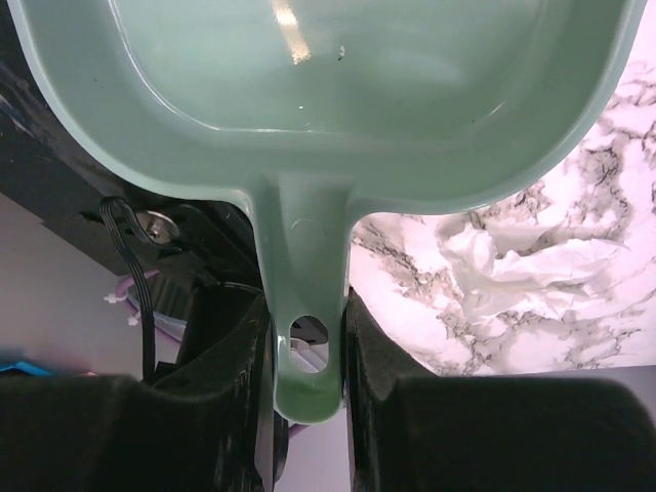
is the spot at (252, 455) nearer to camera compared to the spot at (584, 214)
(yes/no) Yes
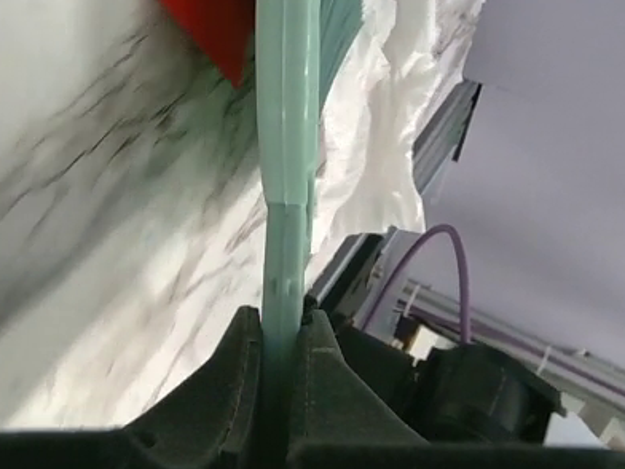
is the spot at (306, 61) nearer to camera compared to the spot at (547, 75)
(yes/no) Yes
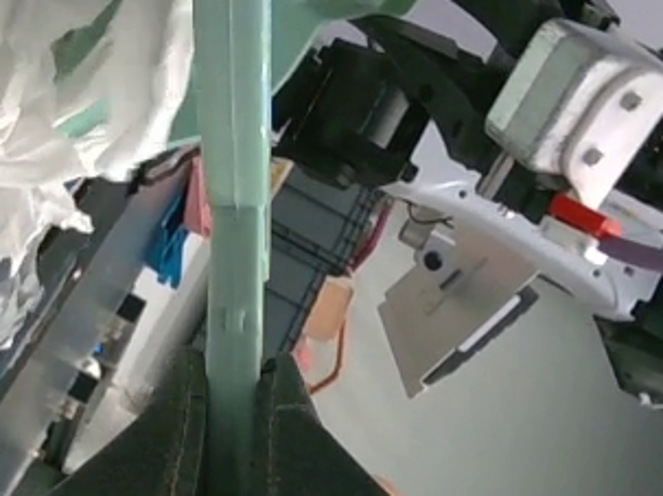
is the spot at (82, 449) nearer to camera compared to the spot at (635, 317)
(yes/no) No
